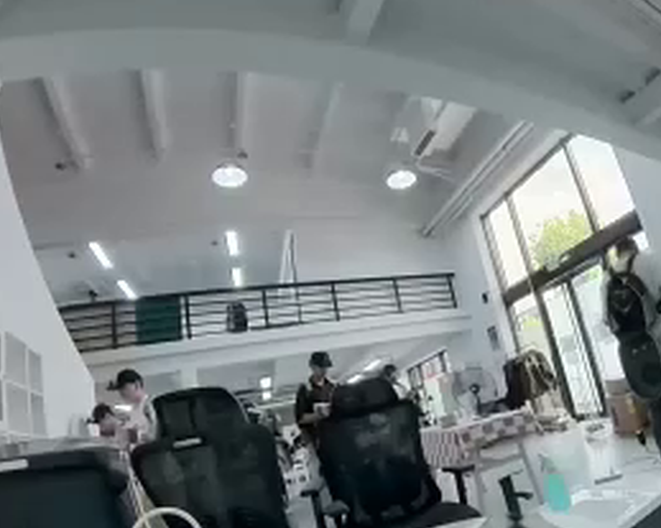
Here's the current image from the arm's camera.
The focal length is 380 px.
what depth is the spot at (417, 146) at
Don't use digits.

nineteen feet

Straight-line distance, the spot at (629, 501) to the spot at (197, 501)? Don't use digits.

five feet

From the camera's viewpoint, is the spot at (636, 57) closer in than the spot at (450, 330)?

yes

How far does the spot at (264, 378) lie from the point of view of this shot? Don't use digits.

twenty-five feet

Depth-wise, the spot at (269, 292) or the spot at (629, 501): which comes first?

the spot at (629, 501)

